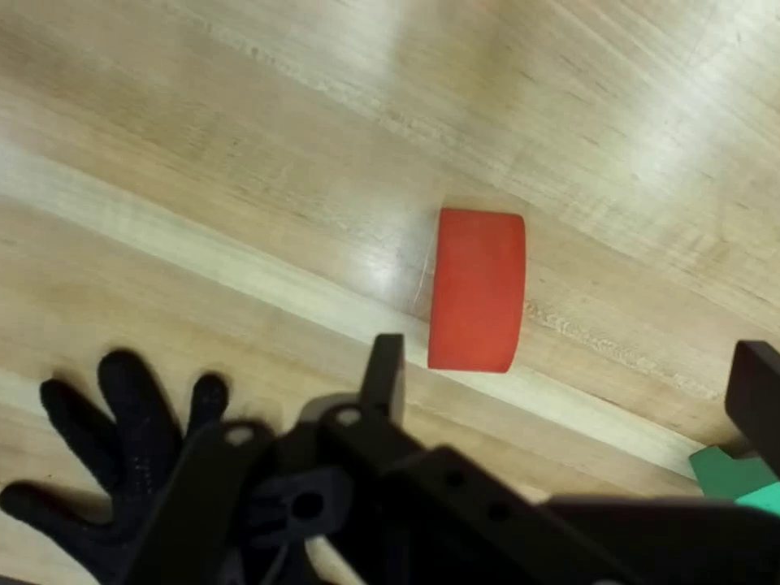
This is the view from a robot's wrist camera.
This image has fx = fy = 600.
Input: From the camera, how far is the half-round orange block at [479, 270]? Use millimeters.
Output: The half-round orange block at [479, 270] sits about 232 millimeters away.
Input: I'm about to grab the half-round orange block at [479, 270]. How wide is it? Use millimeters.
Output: My estimate is 35 millimeters.
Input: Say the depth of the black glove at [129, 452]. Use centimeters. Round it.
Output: 32 centimeters from the camera.
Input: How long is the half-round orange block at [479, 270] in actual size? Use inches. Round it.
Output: About 3 inches, I think.
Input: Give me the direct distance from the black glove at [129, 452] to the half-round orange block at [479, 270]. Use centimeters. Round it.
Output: I'd say 22 centimeters.
